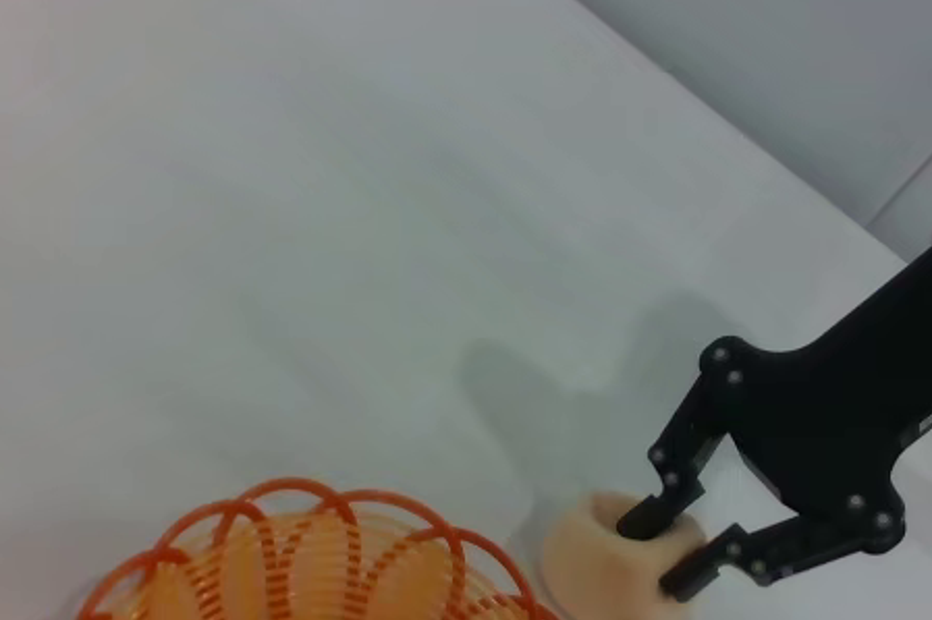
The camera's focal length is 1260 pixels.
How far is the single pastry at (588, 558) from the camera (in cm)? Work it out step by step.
True span ~ 4.5 cm
Opposite edges: (542, 547), (661, 577)
Span in the image = sqrt((661 - 542)**2 + (577 - 547)**2) = 123 px
Distance from the camera = focal length * true span / span in the image = 1260 * 4.5 / 123 = 46.1 cm
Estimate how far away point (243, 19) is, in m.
0.63
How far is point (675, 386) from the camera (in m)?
0.61
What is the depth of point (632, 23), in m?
0.88
